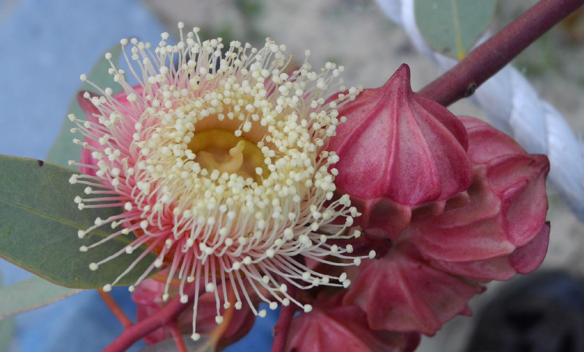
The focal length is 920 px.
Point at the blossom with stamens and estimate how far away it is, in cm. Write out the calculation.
Location: (219, 168)
Opposite edges: (107, 58), (348, 285)
Span in pixels = √((348 − 107)² + (285 − 58)²) = 331 px
Physical span ≈ 5.1 cm
Distance from the camera = focal length × physical span / span in pixels = 920 × 5.1 / 331 = 14.2 cm
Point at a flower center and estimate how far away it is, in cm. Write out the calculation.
Location: (228, 154)
Opposite edges: (191, 140), (268, 171)
Span in pixels = √((268 − 191)² + (171 − 140)²) = 83 px
Physical span ≈ 1.3 cm
Distance from the camera = focal length × physical span / span in pixels = 920 × 1.3 / 83 = 14.4 cm
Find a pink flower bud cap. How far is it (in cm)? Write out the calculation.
Location: (398, 154)
Opposite edges: (394, 237), (402, 65)
Span in pixels = √((402 − 394)² + (237 − 65)²) = 172 px
Physical span ≈ 2.5 cm
Distance from the camera = focal length × physical span / span in pixels = 920 × 2.5 / 172 = 13.4 cm
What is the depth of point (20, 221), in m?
0.14
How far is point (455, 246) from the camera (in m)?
0.15
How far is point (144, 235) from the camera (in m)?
0.14
